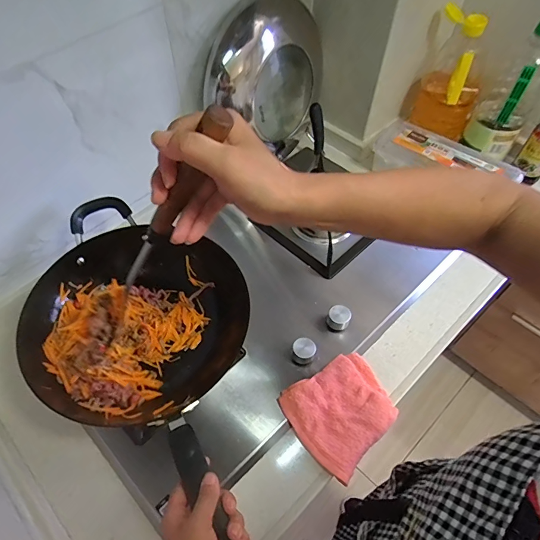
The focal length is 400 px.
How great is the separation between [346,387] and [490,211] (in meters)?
0.36

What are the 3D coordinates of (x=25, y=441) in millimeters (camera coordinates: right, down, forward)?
(-367, 258, 555)

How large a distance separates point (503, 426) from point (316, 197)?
1616mm

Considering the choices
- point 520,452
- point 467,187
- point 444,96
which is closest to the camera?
point 520,452

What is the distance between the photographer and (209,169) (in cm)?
28.3

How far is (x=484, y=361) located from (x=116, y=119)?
129.8 centimetres

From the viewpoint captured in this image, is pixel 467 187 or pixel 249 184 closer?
pixel 249 184

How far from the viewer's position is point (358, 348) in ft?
2.19

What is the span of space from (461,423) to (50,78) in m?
1.70

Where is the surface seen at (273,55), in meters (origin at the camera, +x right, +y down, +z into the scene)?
(0.004, -0.432, 0.843)

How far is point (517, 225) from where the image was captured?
34.9 centimetres

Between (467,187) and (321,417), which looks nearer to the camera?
(467,187)

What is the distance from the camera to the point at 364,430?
584 millimetres

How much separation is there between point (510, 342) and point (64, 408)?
4.135 feet

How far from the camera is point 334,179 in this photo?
1.039ft

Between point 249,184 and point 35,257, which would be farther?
point 35,257

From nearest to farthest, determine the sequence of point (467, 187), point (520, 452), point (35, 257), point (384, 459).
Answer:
point (520, 452), point (467, 187), point (35, 257), point (384, 459)

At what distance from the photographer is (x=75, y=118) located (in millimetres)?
598

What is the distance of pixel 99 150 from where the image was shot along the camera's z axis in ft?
2.10

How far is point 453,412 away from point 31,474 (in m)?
1.51

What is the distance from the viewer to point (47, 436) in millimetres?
558

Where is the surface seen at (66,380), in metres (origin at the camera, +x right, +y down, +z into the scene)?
(-0.278, 0.152, 0.515)

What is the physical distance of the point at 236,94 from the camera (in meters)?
0.79
